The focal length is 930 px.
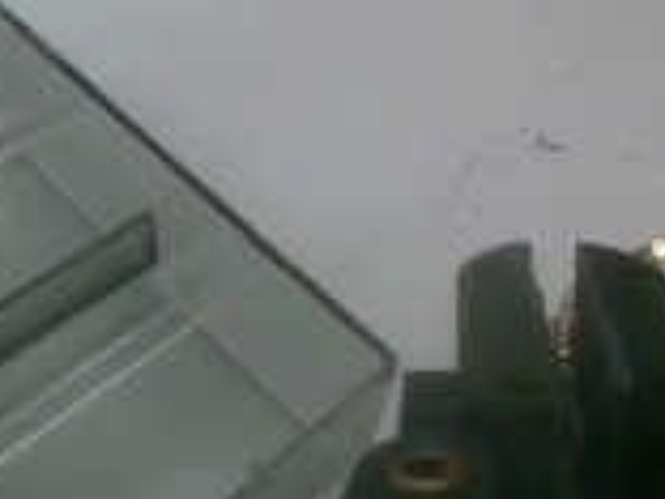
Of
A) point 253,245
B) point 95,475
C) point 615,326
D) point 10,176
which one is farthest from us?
point 10,176

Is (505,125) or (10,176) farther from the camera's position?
(505,125)

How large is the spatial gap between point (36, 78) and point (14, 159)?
1.41 inches

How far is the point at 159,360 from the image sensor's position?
191 millimetres

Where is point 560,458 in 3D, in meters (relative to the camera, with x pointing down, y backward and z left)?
(0.018, -0.078, -0.020)

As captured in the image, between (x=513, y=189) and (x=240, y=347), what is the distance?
0.084 m

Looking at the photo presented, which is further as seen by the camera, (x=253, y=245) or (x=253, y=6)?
(x=253, y=6)

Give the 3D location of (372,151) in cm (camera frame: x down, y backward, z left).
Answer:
(-2.4, -23.3, -1.1)

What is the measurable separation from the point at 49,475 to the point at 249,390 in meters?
0.039

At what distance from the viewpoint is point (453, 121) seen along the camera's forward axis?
24.2 cm

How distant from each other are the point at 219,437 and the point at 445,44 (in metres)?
0.131

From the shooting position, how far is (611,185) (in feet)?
0.767

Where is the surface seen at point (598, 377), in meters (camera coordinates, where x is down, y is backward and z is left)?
(0.012, -0.082, -0.025)

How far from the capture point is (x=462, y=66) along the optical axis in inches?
10.02

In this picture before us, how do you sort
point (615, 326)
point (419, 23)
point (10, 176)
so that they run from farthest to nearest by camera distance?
point (419, 23) → point (10, 176) → point (615, 326)

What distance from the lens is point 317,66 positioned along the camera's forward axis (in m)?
0.248

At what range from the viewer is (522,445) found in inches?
3.03

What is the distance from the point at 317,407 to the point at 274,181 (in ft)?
0.213

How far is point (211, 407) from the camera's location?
0.187 meters

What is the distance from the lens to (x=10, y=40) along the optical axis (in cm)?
18.6

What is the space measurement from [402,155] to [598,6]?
0.306ft

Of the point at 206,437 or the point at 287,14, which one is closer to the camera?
the point at 206,437

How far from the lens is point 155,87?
0.237 meters
